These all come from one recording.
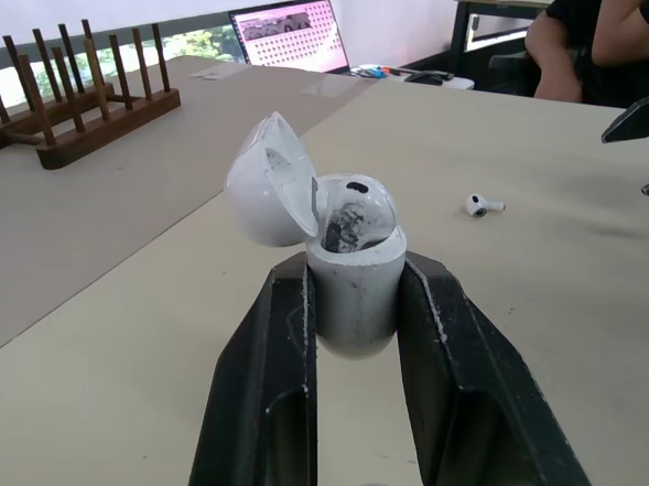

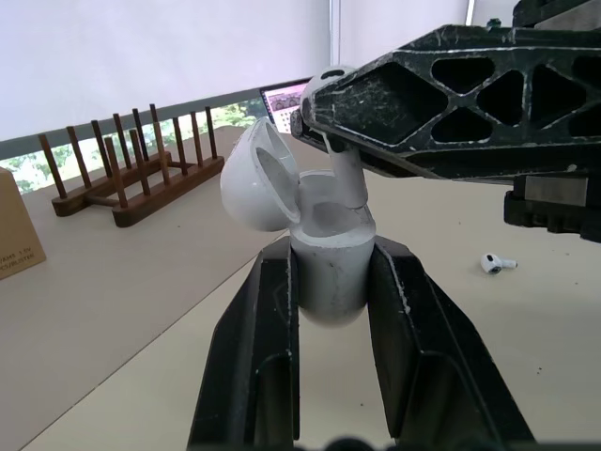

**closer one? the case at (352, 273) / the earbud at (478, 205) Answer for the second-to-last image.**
The case

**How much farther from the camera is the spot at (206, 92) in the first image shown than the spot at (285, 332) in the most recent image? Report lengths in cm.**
50.4 centimeters

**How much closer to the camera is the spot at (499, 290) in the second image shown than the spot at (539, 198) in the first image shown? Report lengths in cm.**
5.8 centimeters

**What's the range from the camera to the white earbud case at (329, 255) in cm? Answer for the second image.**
About 7.9 centimeters

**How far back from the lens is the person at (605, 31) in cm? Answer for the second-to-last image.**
About 81.3 centimeters

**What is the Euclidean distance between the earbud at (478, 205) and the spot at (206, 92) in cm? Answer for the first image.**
About 41.1 centimeters

